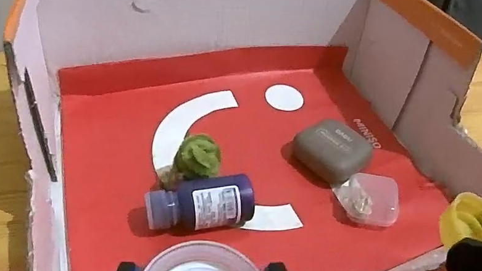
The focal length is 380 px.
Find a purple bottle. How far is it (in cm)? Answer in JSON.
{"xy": [199, 204], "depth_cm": 19.3}
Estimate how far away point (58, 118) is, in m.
0.261
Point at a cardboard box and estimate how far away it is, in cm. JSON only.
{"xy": [95, 23], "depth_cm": 24.2}
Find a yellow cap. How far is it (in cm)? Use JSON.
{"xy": [469, 218], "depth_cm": 12.2}
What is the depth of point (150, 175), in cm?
23.7
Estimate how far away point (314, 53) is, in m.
0.307
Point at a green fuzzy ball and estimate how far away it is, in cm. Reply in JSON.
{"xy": [199, 157], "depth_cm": 20.7}
